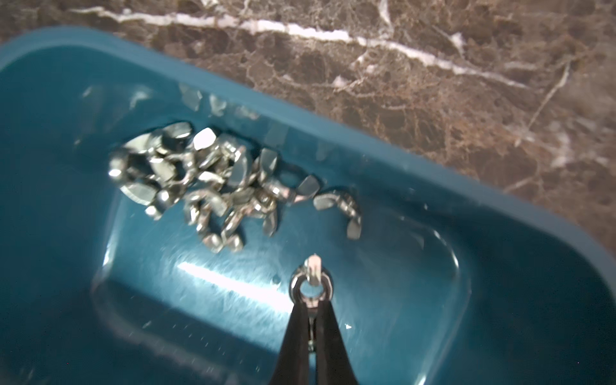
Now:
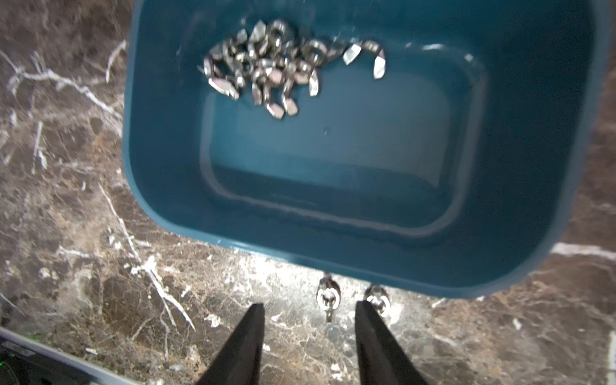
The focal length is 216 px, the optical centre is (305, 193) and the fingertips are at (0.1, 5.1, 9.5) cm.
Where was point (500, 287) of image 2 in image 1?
out of view
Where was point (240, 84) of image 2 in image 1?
[166, 202]
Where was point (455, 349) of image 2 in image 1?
out of view
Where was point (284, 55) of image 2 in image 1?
[235, 179]
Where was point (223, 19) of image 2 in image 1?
[152, 107]
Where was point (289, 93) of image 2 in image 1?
[234, 228]
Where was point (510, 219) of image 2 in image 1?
out of view
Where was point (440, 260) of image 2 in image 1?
out of view
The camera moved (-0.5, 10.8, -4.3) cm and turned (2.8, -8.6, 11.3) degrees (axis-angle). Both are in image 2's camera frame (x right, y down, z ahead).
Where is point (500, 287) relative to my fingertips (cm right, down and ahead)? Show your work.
In image 1: out of view, so can't triangulate
Depth by eye ≈ 10.3 cm
Right of the camera ≈ 9.3 cm
Down from the camera ≈ 4.2 cm
Offset = (right, down, depth) - fingertips = (9.3, 4.2, 10.3) - (0.1, 5.1, 9.5) = (9.2, -0.9, 0.8) cm
Would the fingertips close on that exact spot? no
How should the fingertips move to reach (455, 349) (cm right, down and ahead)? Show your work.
In image 1: out of view, so can't triangulate
Depth by eye ≈ 17.2 cm
Right of the camera ≈ 12.0 cm
Down from the camera ≈ 11.6 cm
Offset = (right, down, depth) - fingertips = (12.0, 11.6, 17.2) - (0.1, 5.1, 9.5) = (11.9, 6.5, 7.7) cm
Would the fingertips close on that exact spot? no
